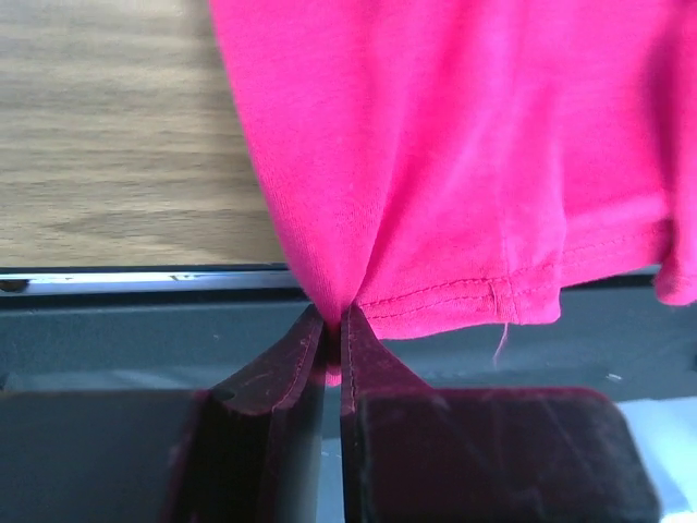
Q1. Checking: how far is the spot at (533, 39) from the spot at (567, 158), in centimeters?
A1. approximately 4.5 centimeters

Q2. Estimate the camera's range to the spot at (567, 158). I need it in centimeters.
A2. approximately 14.4 centimeters

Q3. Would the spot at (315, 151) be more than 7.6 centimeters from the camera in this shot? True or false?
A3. true

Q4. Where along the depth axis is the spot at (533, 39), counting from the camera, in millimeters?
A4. approximately 116 millimeters

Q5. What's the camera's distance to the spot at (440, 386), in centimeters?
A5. approximately 24.6 centimeters

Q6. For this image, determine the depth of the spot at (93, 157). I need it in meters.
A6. approximately 0.117 meters

